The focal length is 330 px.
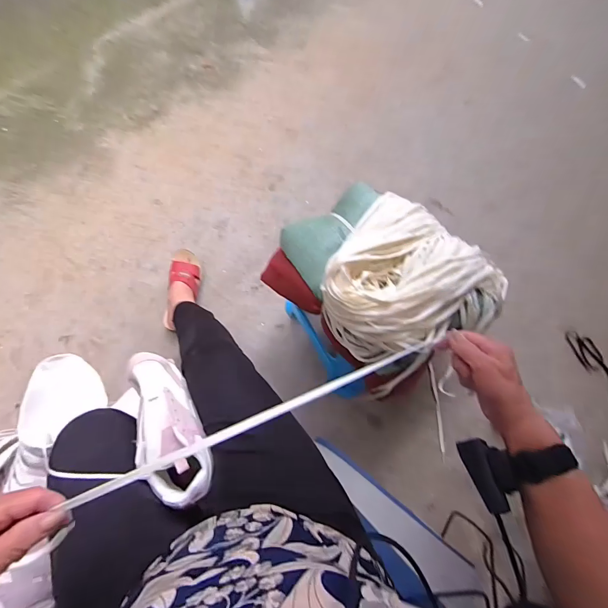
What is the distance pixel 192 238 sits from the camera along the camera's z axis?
102.2cm

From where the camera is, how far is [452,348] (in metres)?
0.425

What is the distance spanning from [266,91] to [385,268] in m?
1.073

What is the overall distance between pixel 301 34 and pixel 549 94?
3.256 feet

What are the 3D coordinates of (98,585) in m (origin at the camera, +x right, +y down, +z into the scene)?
(-0.258, 0.350, 0.421)

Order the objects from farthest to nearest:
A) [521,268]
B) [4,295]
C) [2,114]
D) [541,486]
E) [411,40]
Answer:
[411,40]
[2,114]
[521,268]
[4,295]
[541,486]

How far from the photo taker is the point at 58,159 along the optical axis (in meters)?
1.101

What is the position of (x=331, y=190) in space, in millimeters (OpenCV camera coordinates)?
(87, -368, 1058)

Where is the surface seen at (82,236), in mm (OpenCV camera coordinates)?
(-693, -212, 991)

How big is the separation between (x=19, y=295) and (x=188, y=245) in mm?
489

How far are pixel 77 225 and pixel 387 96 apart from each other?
124.5 centimetres

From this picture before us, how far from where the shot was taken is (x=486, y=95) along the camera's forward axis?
1.245 meters

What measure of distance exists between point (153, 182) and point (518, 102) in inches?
52.62

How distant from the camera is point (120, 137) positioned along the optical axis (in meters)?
1.159

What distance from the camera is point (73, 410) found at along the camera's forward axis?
603mm

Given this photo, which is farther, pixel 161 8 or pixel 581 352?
pixel 161 8

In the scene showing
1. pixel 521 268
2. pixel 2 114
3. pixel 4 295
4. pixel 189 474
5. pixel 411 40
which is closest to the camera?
pixel 189 474

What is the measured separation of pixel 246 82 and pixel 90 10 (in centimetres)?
90.9

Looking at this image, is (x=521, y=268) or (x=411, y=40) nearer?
(x=521, y=268)

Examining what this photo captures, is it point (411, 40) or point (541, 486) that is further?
point (411, 40)

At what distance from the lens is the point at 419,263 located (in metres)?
0.579

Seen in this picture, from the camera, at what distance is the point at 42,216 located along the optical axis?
1.019 metres

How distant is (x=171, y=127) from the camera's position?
119.5 centimetres
